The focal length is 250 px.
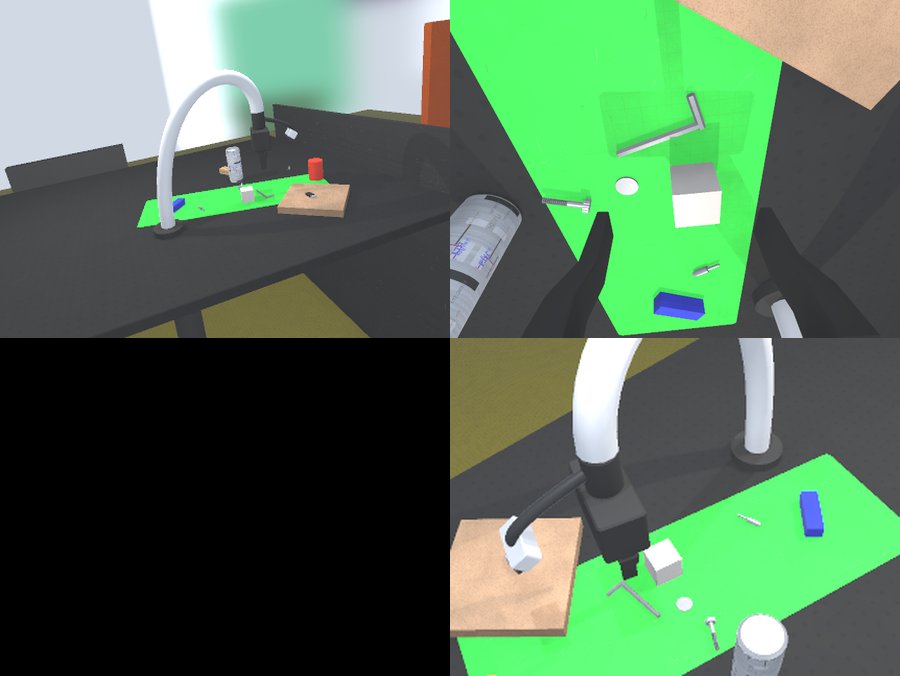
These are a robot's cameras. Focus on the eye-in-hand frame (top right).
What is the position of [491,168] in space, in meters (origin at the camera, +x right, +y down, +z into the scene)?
(-0.165, 0.000, 0.224)

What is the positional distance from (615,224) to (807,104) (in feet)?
0.733

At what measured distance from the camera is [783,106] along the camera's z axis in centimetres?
20.5

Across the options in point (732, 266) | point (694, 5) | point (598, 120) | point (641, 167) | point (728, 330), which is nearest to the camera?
point (694, 5)

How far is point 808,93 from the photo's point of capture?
7.86 inches

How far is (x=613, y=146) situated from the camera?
21.8 centimetres

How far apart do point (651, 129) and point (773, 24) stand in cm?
11.3

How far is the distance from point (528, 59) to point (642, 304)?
372 millimetres

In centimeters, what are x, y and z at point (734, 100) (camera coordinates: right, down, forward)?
(4.8, -5.4, 19.9)

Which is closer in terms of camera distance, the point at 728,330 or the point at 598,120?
the point at 598,120

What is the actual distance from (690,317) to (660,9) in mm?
406

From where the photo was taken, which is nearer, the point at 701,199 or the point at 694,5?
the point at 694,5

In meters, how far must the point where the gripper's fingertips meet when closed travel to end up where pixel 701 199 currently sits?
0.086

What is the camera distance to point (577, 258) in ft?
1.025

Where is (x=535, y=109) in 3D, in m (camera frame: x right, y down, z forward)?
(-0.109, -0.046, 0.193)

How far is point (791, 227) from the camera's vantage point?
11.92 inches

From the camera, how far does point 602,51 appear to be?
171 mm

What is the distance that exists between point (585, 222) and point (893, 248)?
16.26 inches

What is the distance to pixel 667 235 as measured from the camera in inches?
11.66

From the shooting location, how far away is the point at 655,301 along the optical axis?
381 mm

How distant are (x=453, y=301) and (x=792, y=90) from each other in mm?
292

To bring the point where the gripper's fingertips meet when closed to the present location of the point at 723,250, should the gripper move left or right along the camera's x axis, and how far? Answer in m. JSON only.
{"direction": "right", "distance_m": 0.058}

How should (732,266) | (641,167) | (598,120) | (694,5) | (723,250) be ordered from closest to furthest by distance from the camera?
(694,5) < (598,120) < (641,167) < (723,250) < (732,266)

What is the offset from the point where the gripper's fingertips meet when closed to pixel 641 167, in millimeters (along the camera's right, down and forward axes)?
(-36, -28, 111)

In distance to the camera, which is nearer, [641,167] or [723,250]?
[641,167]

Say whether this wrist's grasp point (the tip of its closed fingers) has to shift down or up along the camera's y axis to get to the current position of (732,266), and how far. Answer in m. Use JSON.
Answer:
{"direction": "down", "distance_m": 0.109}

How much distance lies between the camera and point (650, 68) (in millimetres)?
180
